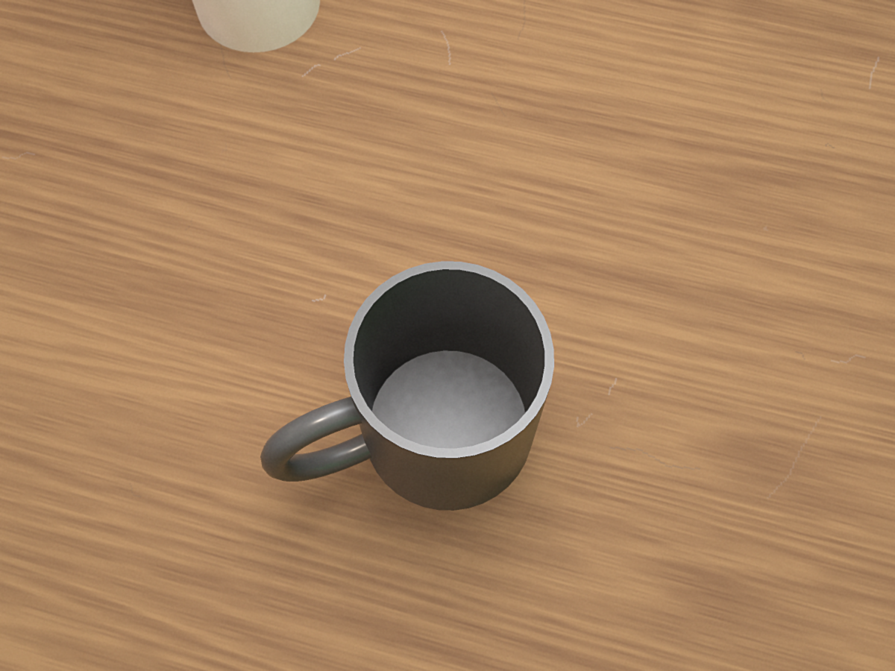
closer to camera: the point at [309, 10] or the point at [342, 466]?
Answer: point at [342, 466]
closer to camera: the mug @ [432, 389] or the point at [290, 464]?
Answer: point at [290, 464]
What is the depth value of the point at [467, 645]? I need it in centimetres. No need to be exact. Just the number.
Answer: 35
